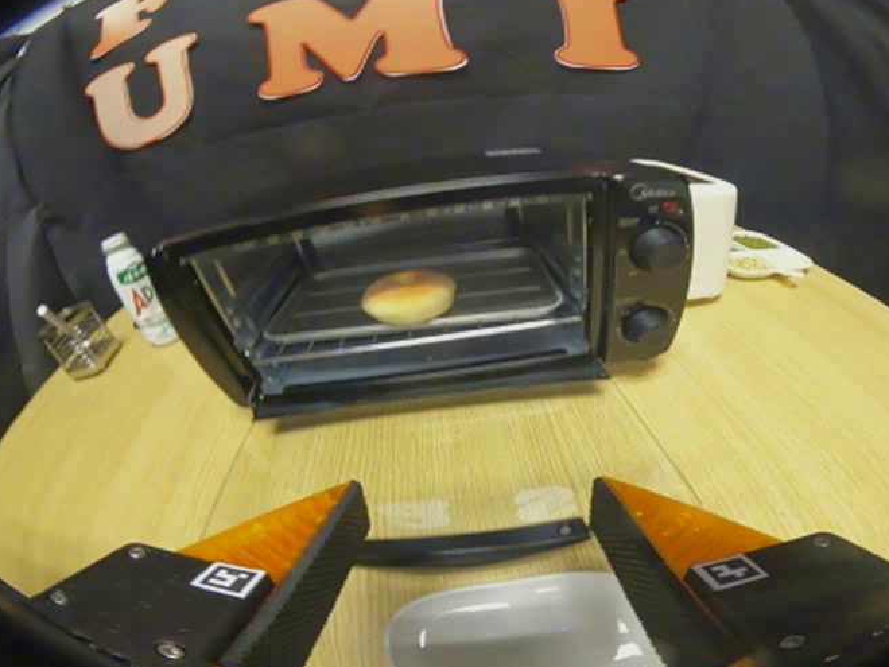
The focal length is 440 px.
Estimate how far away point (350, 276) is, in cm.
45.5
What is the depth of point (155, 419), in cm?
37.2
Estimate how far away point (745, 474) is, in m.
0.257
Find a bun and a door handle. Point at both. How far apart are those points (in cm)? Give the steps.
Bun: pixel (407, 297), depth ≈ 32.0 cm
Door handle: pixel (472, 543), depth ≈ 22.2 cm
Gap across the image ≈ 17.3 cm
Depth gap = 32.0 − 22.2 = 9.8 cm
Total distance = √(gap across the image² + depth gap²) = √(17.3² + 9.8²) = 19.9 cm
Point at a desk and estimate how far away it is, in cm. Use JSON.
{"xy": [815, 417], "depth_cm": 28.8}
